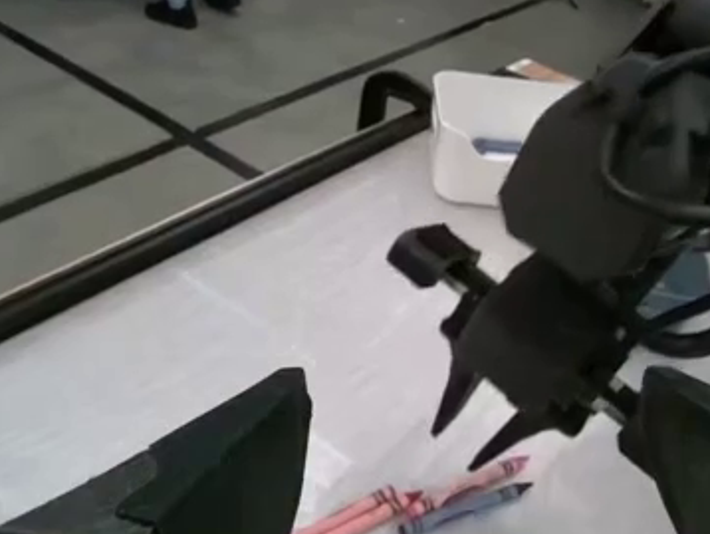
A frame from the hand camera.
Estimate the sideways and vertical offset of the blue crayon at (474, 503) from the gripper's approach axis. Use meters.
It's 0.03 m to the right and 0.21 m down.
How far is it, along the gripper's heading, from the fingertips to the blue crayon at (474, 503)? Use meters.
0.24 m or so.
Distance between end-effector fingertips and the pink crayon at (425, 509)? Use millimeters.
Around 308 mm, I'd say.
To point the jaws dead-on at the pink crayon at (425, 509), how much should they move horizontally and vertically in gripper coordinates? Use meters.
In the gripper frame, pointing the fingers straight at the pink crayon at (425, 509) calls for a shift of 0.01 m to the left and 0.21 m down.
